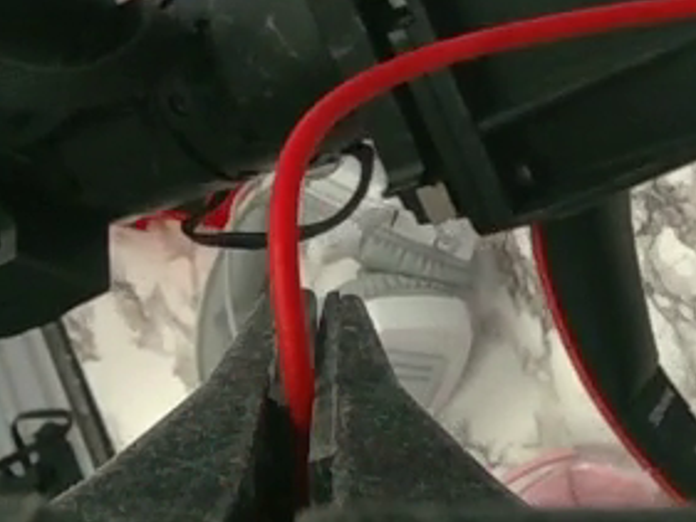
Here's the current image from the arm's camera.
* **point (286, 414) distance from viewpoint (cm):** 10
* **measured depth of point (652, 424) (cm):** 26
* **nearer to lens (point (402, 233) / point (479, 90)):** point (479, 90)
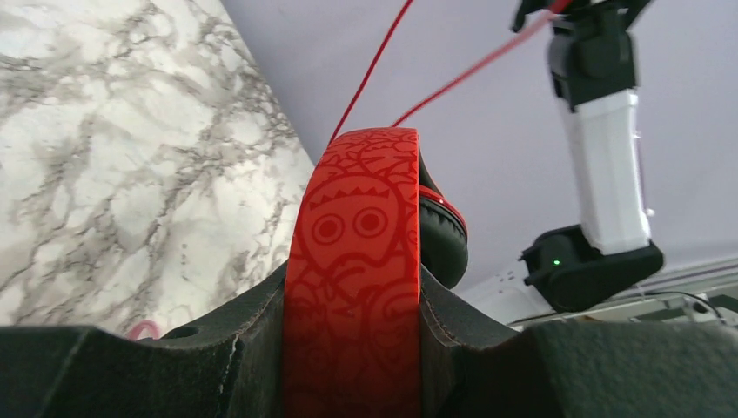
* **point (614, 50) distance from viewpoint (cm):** 32
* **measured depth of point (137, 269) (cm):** 35
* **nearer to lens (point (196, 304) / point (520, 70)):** point (196, 304)
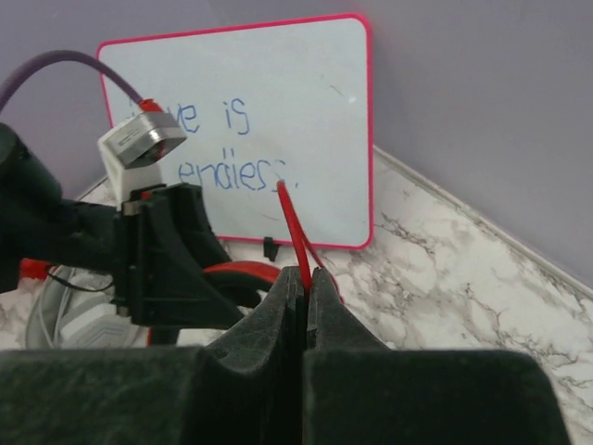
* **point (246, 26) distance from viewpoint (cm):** 52
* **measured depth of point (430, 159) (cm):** 59
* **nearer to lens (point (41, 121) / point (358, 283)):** point (358, 283)
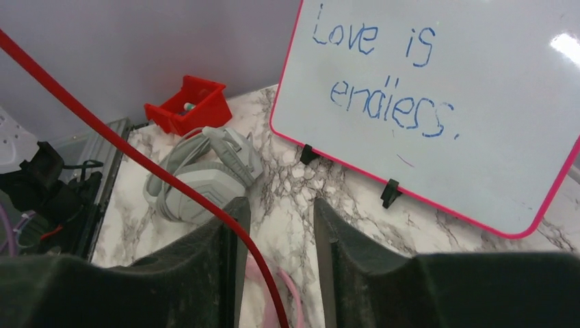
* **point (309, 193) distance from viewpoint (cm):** 47
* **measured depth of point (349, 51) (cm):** 45
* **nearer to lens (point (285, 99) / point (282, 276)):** point (282, 276)
